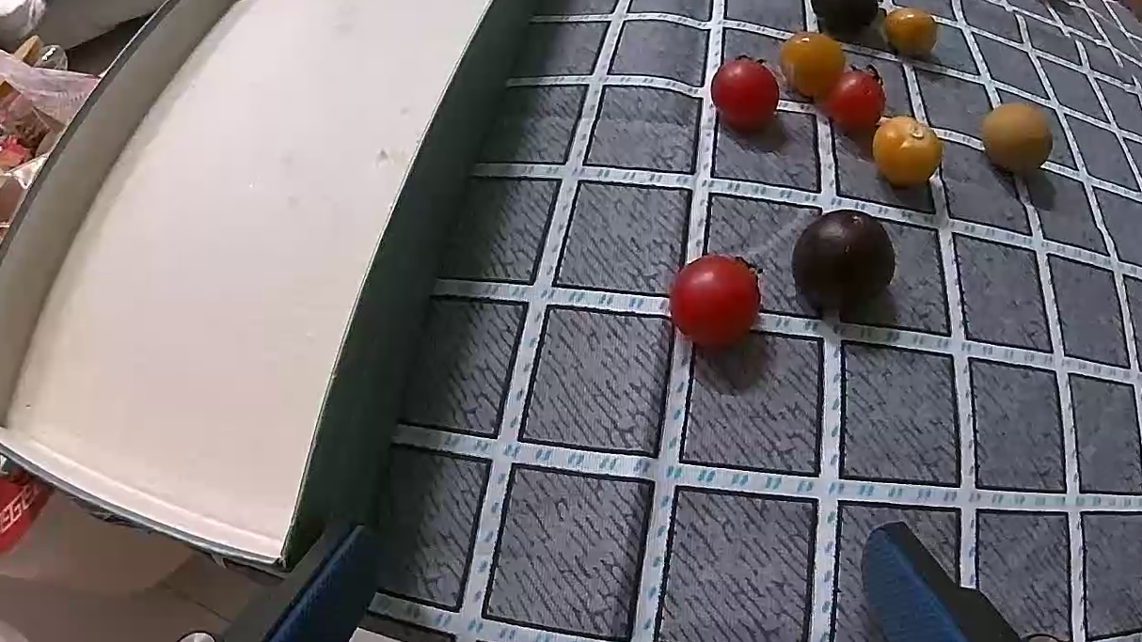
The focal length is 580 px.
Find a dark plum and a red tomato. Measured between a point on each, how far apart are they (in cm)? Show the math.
Dark plum: pixel (843, 260), depth ≈ 13.5 cm
Red tomato: pixel (713, 299), depth ≈ 13.4 cm
Gap across the image ≈ 3.5 cm
Depth gap = 13.5 − 13.4 = 0.1 cm
Total distance = √(gap across the image² + depth gap²) = √(3.5² + 0.1²) = 3.5 cm
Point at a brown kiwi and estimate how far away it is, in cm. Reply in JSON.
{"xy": [1016, 136], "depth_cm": 15.5}
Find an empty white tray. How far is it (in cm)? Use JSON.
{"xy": [234, 205], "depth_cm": 17.1}
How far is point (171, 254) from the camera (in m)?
0.165
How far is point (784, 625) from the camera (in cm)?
11.8
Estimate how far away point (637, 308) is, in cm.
15.2
